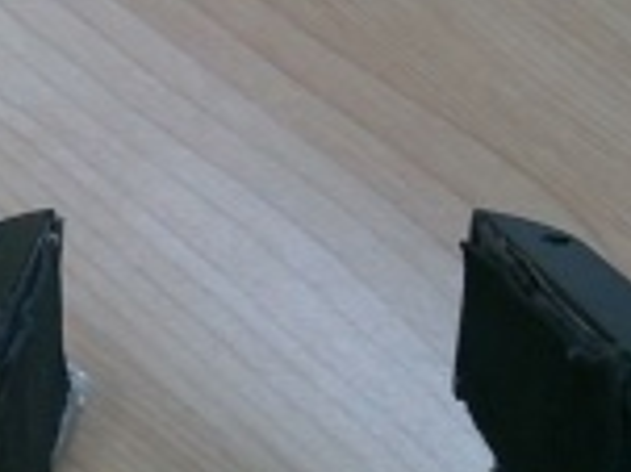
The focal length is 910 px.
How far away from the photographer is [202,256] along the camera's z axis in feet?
0.62

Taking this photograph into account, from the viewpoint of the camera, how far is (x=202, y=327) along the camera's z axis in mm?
183

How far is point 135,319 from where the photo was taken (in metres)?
0.18

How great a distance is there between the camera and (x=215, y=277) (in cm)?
18.7

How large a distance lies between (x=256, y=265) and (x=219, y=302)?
1.1 centimetres

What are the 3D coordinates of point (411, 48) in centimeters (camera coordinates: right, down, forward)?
(2.1, -4.2, 21.0)

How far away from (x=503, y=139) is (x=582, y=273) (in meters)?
0.12

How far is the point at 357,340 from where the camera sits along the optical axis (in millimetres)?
187

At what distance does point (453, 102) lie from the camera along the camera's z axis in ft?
0.68

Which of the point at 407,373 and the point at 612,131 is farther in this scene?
the point at 612,131

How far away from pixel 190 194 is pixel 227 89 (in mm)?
26

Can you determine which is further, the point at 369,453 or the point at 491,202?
the point at 491,202

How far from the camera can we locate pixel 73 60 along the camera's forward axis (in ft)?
0.65

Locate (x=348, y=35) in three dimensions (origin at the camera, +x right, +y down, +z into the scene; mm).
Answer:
(7, -46, 209)

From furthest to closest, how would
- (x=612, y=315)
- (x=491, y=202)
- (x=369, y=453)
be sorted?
(x=491, y=202), (x=369, y=453), (x=612, y=315)

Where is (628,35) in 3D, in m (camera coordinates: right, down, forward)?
(0.070, -0.046, 0.218)

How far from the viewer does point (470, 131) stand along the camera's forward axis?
205 mm

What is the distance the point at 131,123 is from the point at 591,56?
0.10m

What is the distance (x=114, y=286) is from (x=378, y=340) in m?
0.06

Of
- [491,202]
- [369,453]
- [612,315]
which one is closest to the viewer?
[612,315]

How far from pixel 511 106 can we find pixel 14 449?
6.21 inches

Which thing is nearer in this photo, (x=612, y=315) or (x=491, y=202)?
(x=612, y=315)

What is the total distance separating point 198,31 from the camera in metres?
0.20
